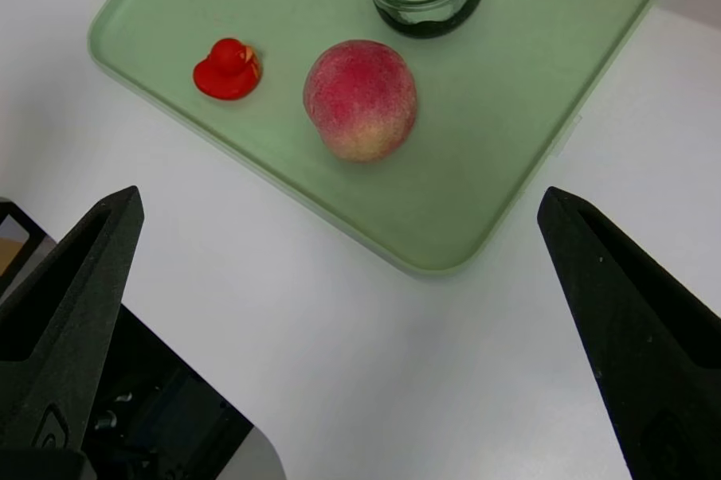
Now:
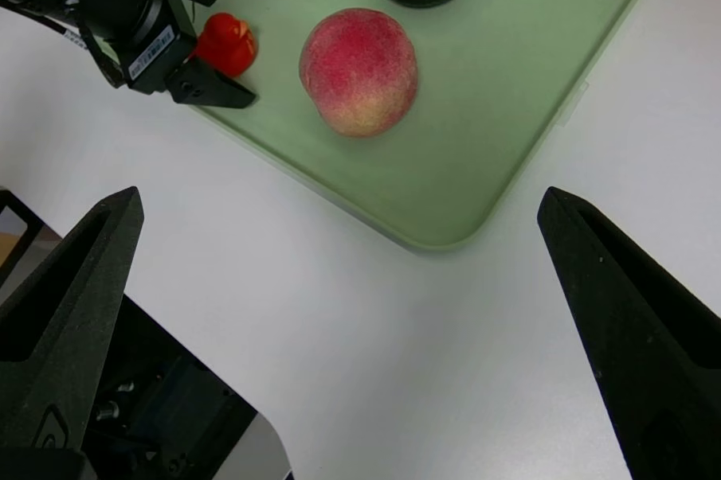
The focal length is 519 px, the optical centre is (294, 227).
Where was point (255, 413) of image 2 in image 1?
[251, 426]
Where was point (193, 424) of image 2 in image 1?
[190, 436]
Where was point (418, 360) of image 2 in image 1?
[413, 381]
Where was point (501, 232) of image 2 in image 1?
[495, 258]
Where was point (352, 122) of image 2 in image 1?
[353, 150]
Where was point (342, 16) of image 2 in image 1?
[346, 48]
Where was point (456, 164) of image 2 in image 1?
[452, 191]
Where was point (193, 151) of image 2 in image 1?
[198, 170]
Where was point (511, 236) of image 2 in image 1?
[509, 257]
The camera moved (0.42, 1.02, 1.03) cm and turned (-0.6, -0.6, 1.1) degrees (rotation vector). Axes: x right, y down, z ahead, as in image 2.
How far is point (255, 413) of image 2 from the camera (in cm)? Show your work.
Match in image 1: (251, 426)
Lens distortion: small
Without the rotation = (251, 426) rotated by (0.6, 0.6, -1.1) degrees = (260, 420)
Disparity in y = 420 - 413 = 7 px, too small to triangulate
Depth by eye ≈ 44.6 cm
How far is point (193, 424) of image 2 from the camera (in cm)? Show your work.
Match in image 1: (190, 436)
Lens distortion: small
Without the rotation = (190, 436) rotated by (0.6, 0.6, -1.1) degrees = (200, 431)
Disparity in x = 200 - 193 = 7 px, too small to triangulate
Depth by eye ≈ 46.9 cm
